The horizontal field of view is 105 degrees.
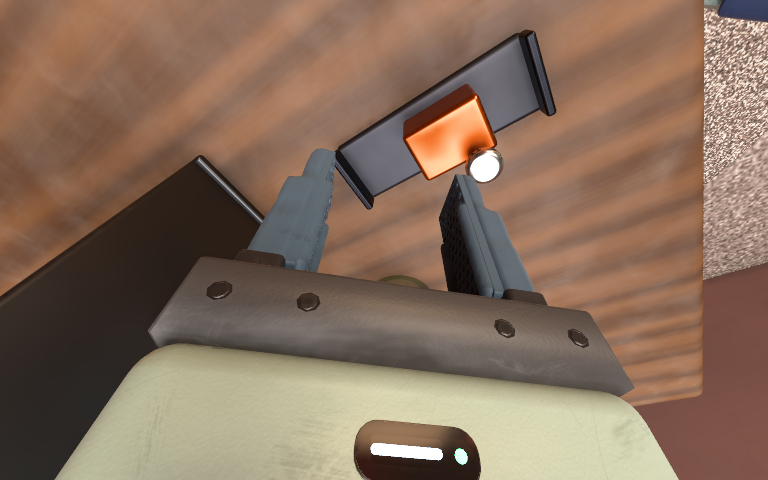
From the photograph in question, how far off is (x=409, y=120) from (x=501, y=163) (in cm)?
7.0

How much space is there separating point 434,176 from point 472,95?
5.2 cm

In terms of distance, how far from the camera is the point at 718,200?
3.786 ft

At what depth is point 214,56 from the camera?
20.3 cm

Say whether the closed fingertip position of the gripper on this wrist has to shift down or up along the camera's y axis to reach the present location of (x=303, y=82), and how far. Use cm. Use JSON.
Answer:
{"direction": "up", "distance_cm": 8.4}

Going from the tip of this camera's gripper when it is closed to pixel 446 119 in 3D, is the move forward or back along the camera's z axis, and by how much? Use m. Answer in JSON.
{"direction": "forward", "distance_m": 0.025}

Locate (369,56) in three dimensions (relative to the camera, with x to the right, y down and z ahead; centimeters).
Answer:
(-1.0, -12.2, 19.7)

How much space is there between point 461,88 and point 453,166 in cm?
4.9

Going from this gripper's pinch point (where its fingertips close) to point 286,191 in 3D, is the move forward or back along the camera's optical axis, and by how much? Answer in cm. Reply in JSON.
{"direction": "back", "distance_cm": 4.5}

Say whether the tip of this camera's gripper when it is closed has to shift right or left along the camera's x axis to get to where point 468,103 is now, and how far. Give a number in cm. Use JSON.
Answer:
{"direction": "right", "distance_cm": 4.5}

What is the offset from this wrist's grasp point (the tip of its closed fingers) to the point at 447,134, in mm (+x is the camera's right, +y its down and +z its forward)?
(35, -38, 30)

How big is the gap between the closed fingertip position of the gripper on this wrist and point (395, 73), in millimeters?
101

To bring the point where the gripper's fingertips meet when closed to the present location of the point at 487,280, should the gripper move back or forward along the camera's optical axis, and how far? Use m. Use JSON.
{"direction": "back", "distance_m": 0.059}

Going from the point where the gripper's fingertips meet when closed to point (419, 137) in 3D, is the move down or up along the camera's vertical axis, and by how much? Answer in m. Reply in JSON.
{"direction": "up", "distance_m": 0.036}

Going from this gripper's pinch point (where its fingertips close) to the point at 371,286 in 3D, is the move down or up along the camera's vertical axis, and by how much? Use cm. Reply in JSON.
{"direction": "down", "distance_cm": 3.8}

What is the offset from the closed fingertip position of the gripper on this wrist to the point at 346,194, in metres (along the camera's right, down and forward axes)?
(-0.037, -0.013, 0.112)

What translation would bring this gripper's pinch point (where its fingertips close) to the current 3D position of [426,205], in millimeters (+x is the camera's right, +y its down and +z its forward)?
(34, -4, 114)

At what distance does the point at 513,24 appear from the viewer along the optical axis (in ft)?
0.599

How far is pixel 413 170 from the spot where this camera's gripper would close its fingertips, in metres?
0.092

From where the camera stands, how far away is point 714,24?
2.726 ft
